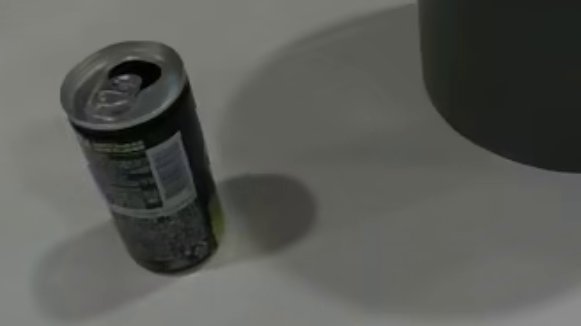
I'm about to grab the can. How wide is it? A rough figure will do.
0.05 m
Give me the range from the camera to the can. A rough figure will do.
0.28 m
real length of the can? A rough figure will do.
0.11 m
